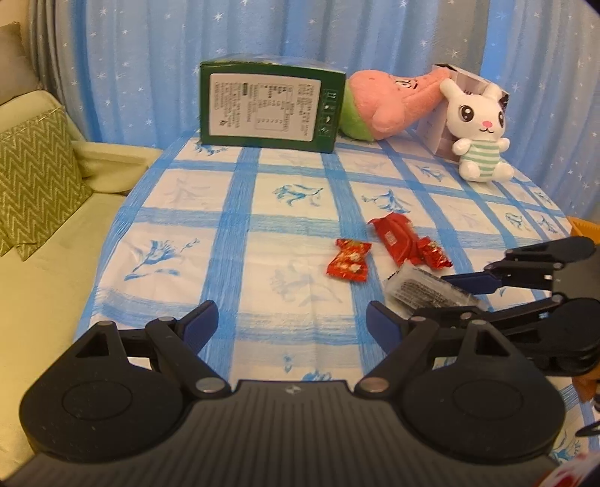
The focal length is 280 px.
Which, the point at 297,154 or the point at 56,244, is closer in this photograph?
the point at 297,154

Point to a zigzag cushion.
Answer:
[34,176]

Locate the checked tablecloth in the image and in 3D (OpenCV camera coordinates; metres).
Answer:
(233, 240), at (-0.054, 0.003, 0.251)

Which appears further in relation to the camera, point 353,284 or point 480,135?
point 480,135

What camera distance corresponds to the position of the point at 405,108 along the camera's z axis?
434 mm

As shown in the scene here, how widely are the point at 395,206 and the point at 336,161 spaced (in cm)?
12.2

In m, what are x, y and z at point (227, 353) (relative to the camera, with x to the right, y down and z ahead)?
(-0.043, 0.077, 0.172)

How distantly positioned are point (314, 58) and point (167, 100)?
508 millimetres

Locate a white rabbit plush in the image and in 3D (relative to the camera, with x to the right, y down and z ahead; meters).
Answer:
[478,127], at (0.316, -0.185, 0.373)

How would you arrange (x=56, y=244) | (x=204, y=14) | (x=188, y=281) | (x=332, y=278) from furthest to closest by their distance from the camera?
(x=56, y=244) > (x=204, y=14) > (x=332, y=278) > (x=188, y=281)

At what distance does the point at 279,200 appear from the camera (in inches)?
12.02

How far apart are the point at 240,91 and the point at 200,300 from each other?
0.958 feet

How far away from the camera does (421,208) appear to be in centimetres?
32.9

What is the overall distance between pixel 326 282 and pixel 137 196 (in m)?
0.23

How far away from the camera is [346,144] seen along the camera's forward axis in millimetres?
460

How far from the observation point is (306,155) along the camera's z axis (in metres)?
0.40

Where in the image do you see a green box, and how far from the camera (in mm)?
[272, 107], 367 mm

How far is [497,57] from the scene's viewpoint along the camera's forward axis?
1.659ft

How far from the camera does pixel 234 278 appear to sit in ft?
0.72

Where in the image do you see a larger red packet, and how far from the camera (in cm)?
(398, 240), 25.5 cm

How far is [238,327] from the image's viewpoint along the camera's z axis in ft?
0.61

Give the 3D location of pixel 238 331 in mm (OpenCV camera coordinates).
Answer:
(-38, 66, 185)

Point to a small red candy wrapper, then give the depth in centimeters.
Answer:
(349, 260), 23.2 centimeters
